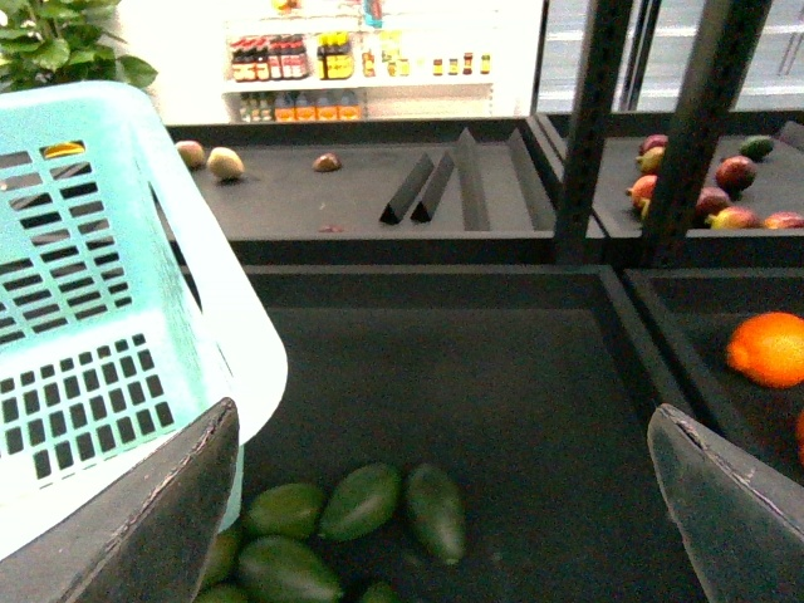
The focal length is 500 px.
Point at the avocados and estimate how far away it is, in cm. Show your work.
Pixel: (364, 501)
Endpoints: (343, 541), (382, 463)
Size in the image = √((382 - 343)² + (541 - 463)²) = 87 px
True size ≈ 8.2 cm
Depth = focal length × true size / size in the image = 500 × 8.2 / 87 = 47.1 cm
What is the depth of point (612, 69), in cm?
64.3
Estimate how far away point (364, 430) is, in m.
0.575
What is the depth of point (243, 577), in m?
0.406
